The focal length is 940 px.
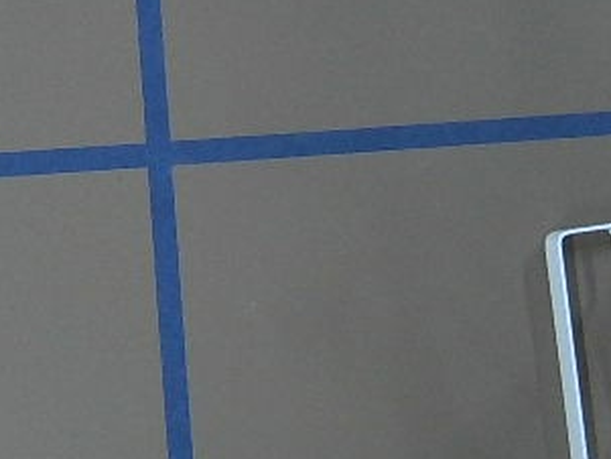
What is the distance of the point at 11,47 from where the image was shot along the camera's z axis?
0.376m

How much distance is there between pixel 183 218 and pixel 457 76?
0.420 ft

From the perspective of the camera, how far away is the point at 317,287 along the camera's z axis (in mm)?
388

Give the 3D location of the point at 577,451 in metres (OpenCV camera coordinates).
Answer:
(0.109, 0.090, 0.392)

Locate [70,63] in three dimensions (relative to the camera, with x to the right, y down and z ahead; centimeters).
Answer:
(-9.6, -6.8, 37.8)

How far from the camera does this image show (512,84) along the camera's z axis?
40.0cm

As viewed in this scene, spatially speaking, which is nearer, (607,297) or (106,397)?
(106,397)

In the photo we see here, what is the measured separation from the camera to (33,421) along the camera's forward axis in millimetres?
373

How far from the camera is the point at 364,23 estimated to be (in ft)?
1.291

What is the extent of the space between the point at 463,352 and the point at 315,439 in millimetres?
70

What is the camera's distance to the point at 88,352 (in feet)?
1.233

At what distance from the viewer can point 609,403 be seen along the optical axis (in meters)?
0.399

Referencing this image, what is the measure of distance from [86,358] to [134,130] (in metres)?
0.095

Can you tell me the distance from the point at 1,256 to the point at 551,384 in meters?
0.231

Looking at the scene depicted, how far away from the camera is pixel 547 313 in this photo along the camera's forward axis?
1.307ft

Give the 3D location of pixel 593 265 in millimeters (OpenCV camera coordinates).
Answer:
(118, 15, 400)

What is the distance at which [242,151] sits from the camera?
38.6 centimetres

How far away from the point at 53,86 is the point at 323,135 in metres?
0.112

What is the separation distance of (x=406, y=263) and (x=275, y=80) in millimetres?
93
